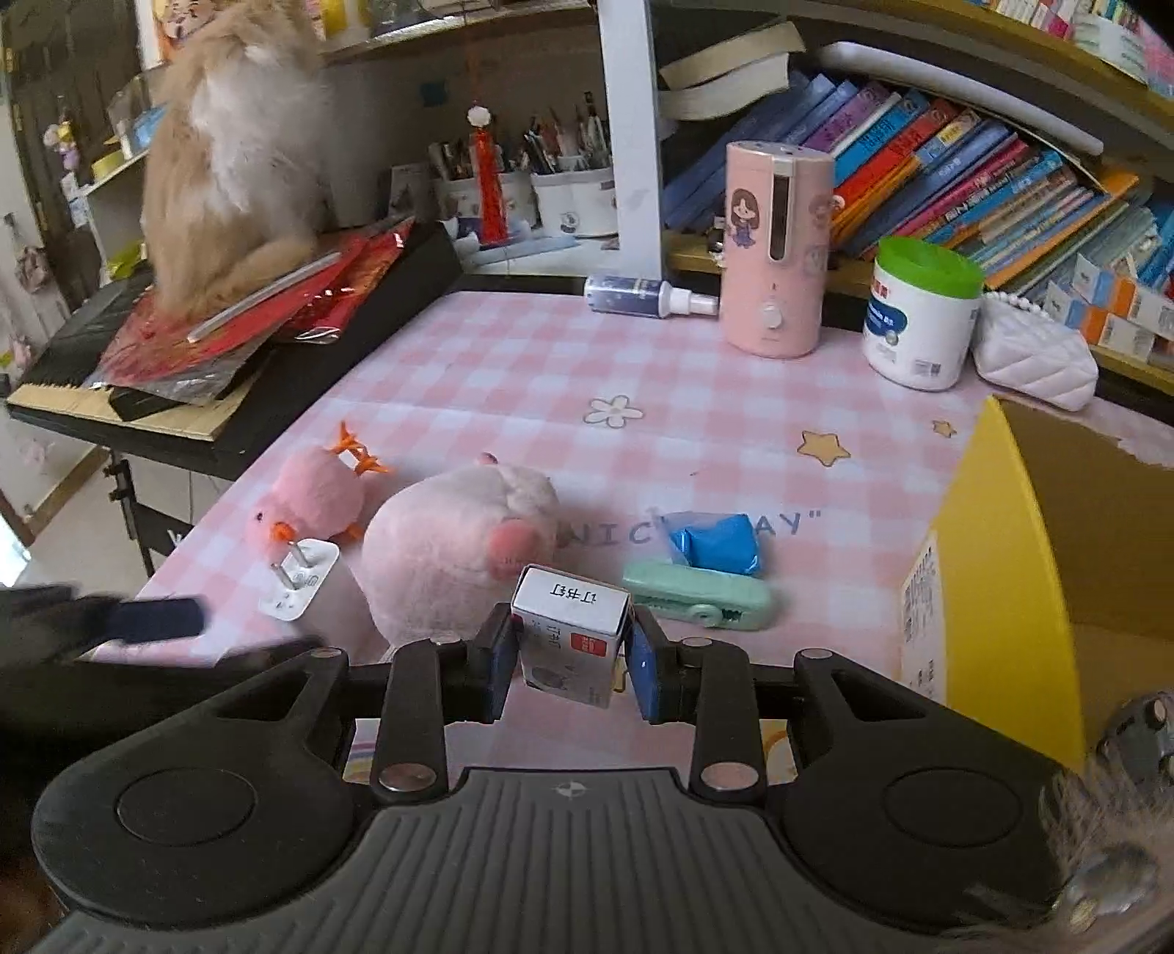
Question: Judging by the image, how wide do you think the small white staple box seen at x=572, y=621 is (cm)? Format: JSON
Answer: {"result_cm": 2.4}

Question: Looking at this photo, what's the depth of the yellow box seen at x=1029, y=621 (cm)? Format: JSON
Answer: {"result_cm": 10.8}

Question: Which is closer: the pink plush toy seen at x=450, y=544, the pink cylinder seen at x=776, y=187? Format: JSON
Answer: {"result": "pink plush toy"}

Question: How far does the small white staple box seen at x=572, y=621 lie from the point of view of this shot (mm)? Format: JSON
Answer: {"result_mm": 124}

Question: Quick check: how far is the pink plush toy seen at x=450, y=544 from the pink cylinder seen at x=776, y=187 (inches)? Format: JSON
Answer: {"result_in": 12.6}

